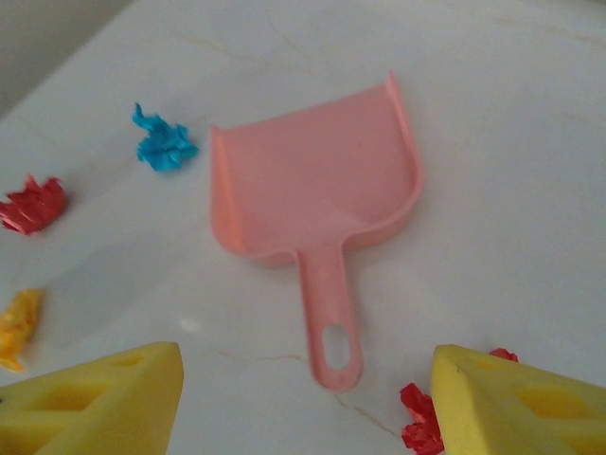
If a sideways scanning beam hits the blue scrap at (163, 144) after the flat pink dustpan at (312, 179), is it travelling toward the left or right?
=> left
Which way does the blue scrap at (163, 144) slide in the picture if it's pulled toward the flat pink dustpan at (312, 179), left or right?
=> right
